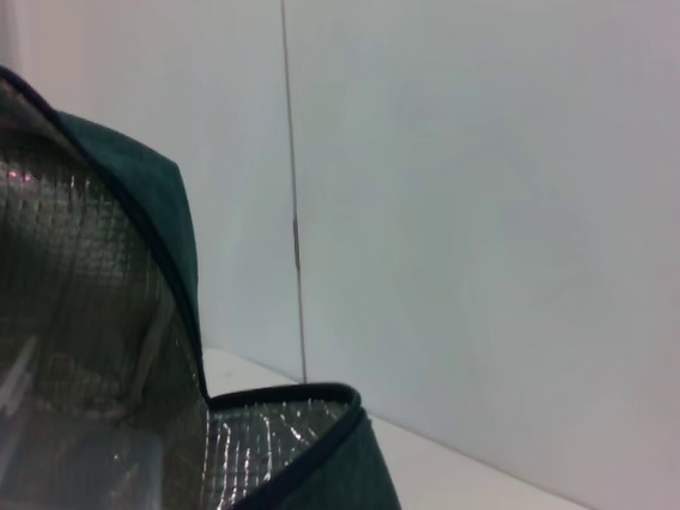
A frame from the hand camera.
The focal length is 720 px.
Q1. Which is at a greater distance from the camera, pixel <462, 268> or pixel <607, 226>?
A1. Pixel <462, 268>.

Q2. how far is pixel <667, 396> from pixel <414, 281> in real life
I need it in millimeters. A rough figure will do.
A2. Approximately 180 millimeters.

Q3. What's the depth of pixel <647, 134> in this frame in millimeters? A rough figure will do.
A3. Approximately 366 millimeters.

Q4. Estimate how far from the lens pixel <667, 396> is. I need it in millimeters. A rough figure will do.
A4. Approximately 385 millimeters.

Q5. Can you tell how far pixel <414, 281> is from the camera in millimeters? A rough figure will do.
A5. Approximately 505 millimeters.

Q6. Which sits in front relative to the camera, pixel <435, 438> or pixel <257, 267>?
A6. Pixel <435, 438>.

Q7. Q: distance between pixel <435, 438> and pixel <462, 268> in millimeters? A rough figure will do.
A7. Approximately 136 millimeters.

